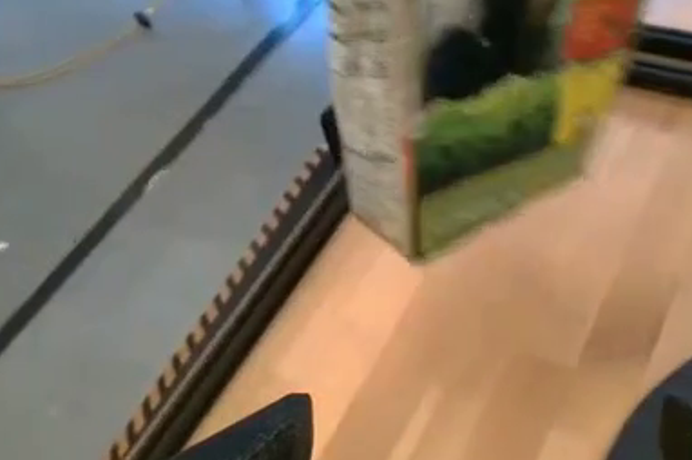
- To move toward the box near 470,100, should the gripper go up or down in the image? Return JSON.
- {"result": "up"}
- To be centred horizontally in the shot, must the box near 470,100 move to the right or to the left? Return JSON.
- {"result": "left"}
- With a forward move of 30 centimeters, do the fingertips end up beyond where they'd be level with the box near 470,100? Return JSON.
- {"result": true}
